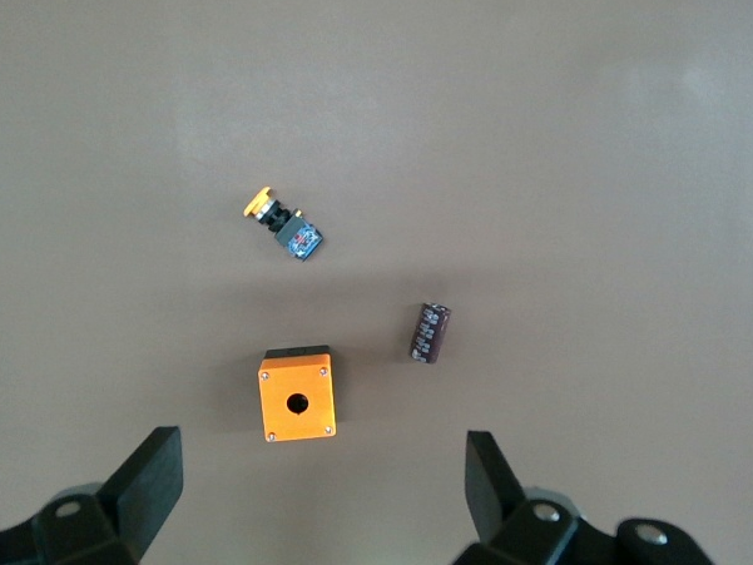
> Left or right of the gripper: the orange box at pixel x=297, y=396?
Left
> how far ahead along the gripper direction is the orange box
(in cm)
Around 32.5 cm
